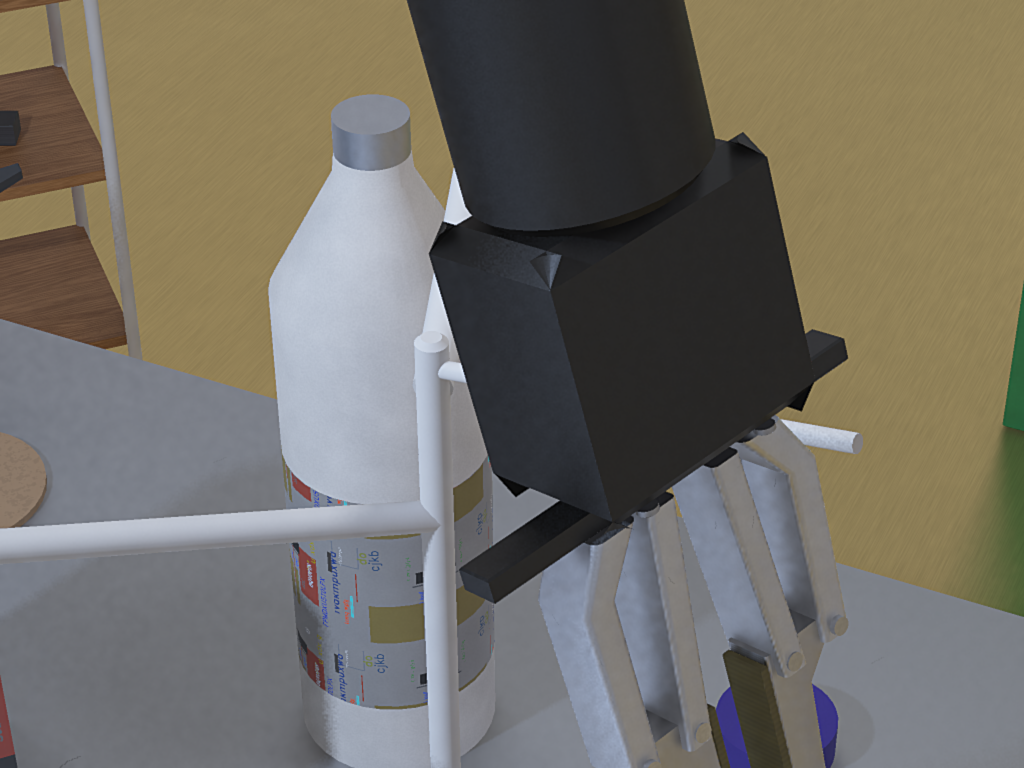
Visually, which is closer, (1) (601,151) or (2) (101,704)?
(1) (601,151)

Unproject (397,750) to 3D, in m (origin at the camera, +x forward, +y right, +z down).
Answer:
(1.040, -0.050, 0.161)

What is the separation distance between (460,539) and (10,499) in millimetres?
316

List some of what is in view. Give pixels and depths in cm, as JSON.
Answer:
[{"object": "bottle", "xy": [369, 450], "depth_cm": 93.9}]

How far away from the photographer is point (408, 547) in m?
0.971

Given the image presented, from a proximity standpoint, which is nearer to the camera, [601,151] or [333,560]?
[601,151]

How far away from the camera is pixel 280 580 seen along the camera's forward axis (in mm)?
1153

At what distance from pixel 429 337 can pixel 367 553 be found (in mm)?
278

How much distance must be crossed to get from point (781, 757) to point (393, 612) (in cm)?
47.3

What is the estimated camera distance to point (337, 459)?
946 millimetres

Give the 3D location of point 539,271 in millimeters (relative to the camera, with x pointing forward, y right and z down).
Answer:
(440, 5, -21)

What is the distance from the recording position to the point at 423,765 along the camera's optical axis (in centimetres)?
104.8

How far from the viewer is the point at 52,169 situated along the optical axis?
7.117ft

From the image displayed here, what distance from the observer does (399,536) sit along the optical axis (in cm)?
96.7

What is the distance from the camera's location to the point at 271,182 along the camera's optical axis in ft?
10.575

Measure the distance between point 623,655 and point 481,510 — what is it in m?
0.503

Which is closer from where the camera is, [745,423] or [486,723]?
[745,423]

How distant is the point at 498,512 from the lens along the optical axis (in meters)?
1.193
